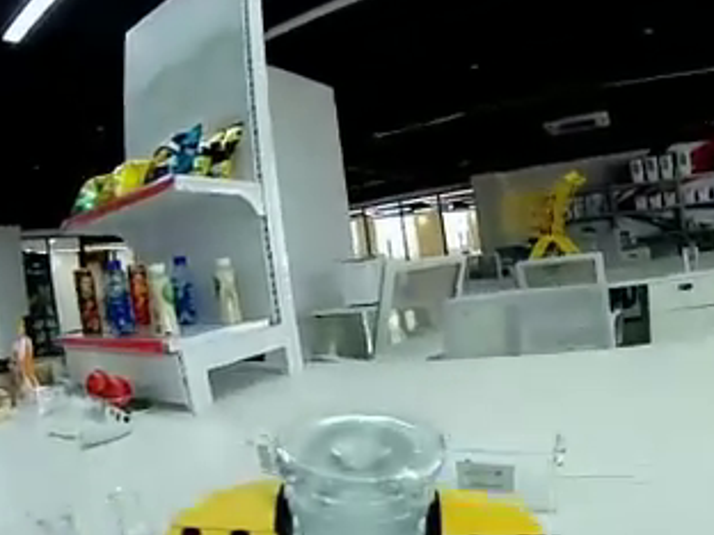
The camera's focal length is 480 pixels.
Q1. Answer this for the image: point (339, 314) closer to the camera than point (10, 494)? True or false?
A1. False

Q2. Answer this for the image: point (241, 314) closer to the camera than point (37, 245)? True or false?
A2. True

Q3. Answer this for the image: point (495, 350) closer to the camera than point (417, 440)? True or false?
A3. False

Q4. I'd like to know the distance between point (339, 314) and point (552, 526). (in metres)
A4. Roughly 2.63 metres

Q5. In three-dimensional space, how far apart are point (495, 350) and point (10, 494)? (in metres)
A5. Roughly 1.16 metres

